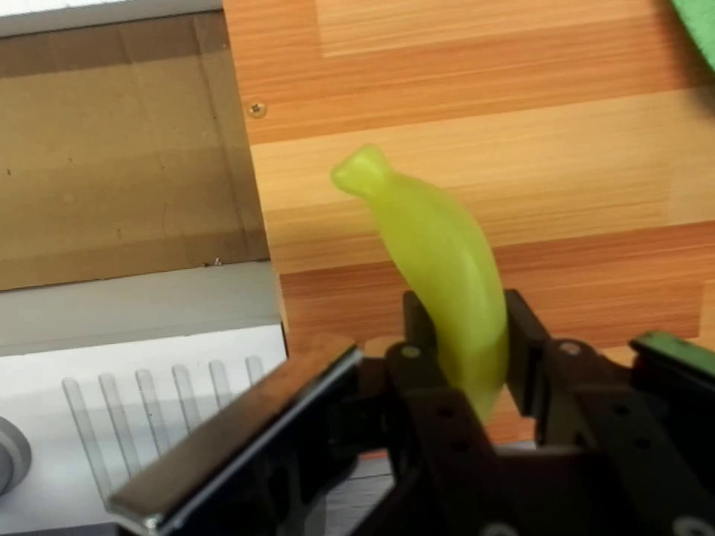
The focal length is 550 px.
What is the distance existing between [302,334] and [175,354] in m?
0.074

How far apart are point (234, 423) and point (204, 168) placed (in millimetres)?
264

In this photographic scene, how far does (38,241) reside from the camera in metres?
0.356

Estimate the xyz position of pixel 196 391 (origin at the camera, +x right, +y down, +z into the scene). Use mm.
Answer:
(-86, 67, 297)

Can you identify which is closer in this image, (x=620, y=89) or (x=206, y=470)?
(x=206, y=470)

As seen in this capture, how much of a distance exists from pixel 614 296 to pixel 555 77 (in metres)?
0.104

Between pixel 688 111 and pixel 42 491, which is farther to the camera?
pixel 42 491

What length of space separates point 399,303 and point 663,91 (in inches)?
5.70

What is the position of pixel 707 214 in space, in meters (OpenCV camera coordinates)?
(0.156, -0.024, 0.238)

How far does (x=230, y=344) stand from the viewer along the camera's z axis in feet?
0.934

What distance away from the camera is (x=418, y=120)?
0.231 metres

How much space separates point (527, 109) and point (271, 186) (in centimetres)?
11.4

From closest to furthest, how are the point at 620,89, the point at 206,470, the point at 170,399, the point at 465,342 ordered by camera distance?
the point at 206,470, the point at 465,342, the point at 620,89, the point at 170,399

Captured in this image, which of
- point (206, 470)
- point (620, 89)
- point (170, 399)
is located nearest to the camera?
point (206, 470)

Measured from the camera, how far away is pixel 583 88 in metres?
0.224

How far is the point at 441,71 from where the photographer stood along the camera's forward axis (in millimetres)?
223

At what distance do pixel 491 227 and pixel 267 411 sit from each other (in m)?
0.168

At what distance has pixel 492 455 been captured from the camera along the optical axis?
84 millimetres

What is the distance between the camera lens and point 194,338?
0.286 m

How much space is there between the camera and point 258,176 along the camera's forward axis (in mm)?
240

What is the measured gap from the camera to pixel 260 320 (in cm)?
28.5

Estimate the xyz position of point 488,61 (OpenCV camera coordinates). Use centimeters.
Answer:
(5.4, -8.4, 22.1)

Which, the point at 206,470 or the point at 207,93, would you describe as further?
the point at 207,93
